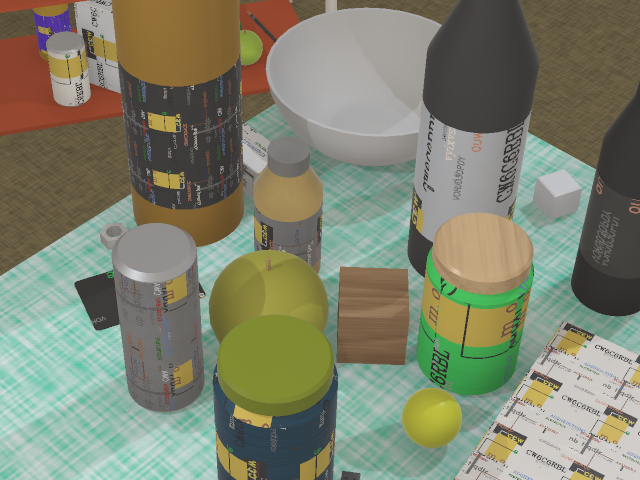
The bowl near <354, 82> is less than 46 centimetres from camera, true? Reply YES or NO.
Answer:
NO
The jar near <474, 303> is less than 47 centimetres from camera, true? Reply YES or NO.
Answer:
NO
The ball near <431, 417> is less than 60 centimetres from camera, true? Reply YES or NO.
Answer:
NO
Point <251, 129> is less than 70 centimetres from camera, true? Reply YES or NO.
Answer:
NO
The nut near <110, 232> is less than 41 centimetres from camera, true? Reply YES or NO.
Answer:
NO
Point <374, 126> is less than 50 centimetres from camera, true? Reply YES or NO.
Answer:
NO
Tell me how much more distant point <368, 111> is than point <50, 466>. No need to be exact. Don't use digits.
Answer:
twenty-seven centimetres
